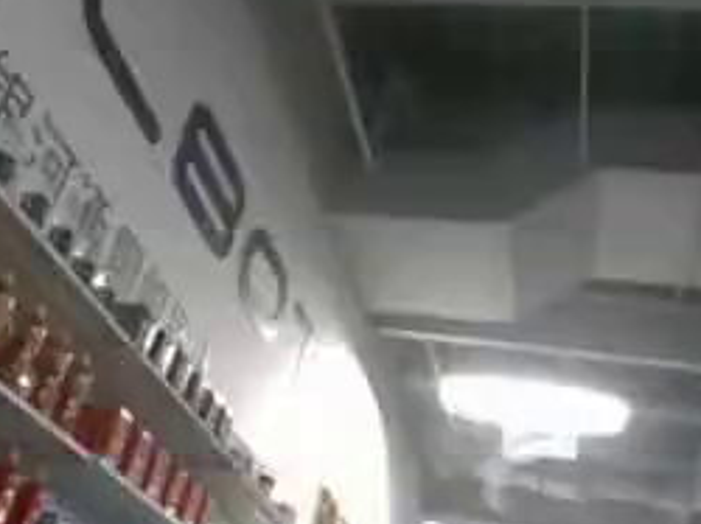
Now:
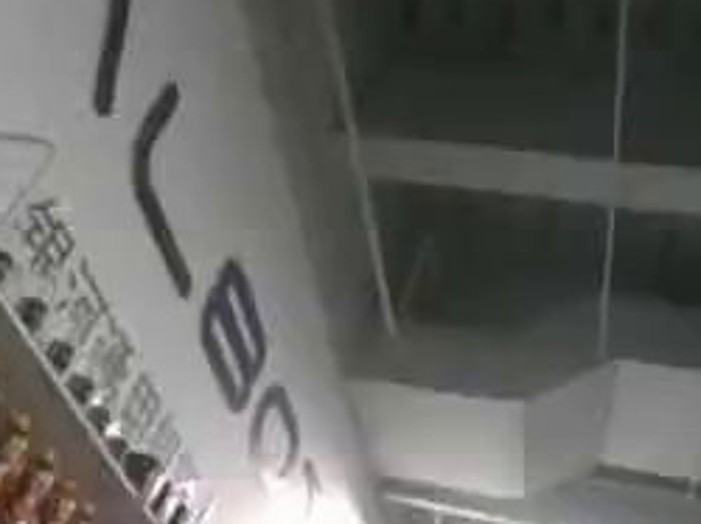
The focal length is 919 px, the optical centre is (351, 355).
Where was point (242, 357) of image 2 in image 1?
[221, 202]
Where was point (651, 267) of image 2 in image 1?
[628, 72]
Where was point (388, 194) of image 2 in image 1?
[353, 19]
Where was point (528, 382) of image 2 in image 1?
[511, 202]
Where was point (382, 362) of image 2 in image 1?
[364, 196]
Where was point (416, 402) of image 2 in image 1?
[401, 233]
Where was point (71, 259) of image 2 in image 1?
[33, 112]
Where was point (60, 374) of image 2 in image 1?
[39, 227]
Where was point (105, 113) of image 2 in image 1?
out of view
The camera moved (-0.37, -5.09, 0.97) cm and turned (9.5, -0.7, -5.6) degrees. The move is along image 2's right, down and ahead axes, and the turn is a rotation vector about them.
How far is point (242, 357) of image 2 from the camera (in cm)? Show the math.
In image 1: (221, 202)
Lens distortion: small
Without the rotation = (221, 202) rotated by (-9.5, 0.7, 5.6) degrees = (242, 344)
Shift in y = 344 - 357 = -13 px
Pixels from centre = 344 - 355 = -11 px
Depth = (focal length * move down - pixels from centre * move ahead) / shift = (919 * (-5.09) - (-11) * 0.97) / (-13) = (-4677.71 - (-10.67)) / (-13) = -4667.04 / (-13) = 359.0 cm
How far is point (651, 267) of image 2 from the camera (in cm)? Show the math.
In image 1: (628, 72)
Lens distortion: small
Without the rotation = (628, 72) rotated by (-9.5, 0.7, 5.6) degrees = (649, 259)
Shift in y = 259 - 267 = -8 px, too small to triangulate
Depth by eye ~ 455.1 cm
